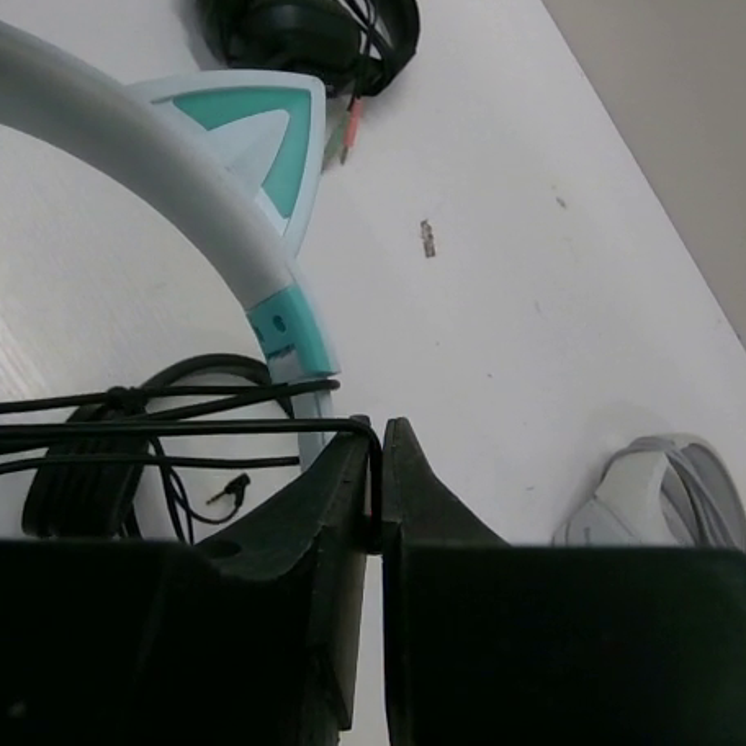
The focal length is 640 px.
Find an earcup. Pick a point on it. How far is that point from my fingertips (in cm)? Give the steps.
Where the fingertips would meet: at (378, 431), depth ≈ 14.9 cm
Earcup: at (293, 30), depth ≈ 39.7 cm
Forward = object depth - fingertip depth = 39.7 - 14.9 = 24.8 cm
Right of the fingertips ≈ -6.3 cm
Down from the fingertips ≈ -21.7 cm
Total distance = √(forward² + right² + down²) = √(24.8² + (-6.3)² + (-21.7)²) = 33.6 cm
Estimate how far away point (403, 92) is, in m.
0.524
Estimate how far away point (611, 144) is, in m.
0.660
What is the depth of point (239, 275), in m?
0.142
